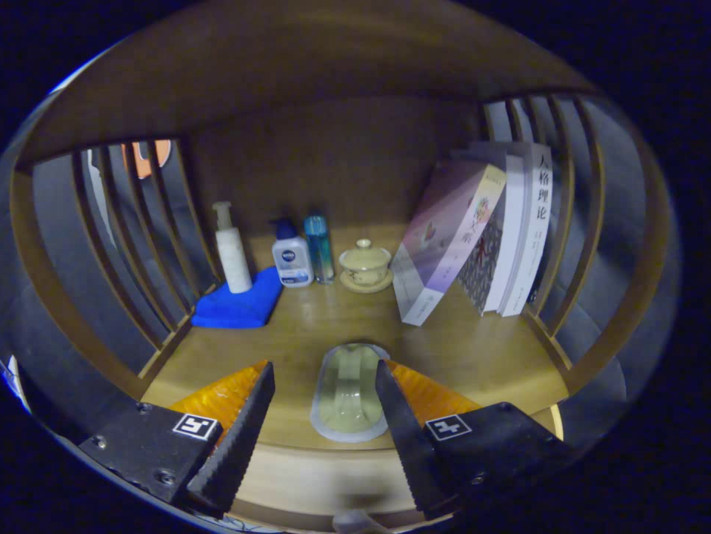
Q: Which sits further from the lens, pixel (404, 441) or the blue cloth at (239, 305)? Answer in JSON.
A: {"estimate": "blue cloth at (239, 305)"}
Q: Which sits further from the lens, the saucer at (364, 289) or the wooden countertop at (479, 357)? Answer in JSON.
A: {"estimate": "saucer"}
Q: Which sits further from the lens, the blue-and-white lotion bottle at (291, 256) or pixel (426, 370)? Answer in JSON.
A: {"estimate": "blue-and-white lotion bottle at (291, 256)"}
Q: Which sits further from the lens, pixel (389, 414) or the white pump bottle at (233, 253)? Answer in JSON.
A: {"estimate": "white pump bottle at (233, 253)"}
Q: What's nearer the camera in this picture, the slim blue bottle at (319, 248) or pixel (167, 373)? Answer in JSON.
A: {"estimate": "pixel (167, 373)"}
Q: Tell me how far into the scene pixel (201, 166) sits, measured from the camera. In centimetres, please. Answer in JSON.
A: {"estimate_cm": 32.6}
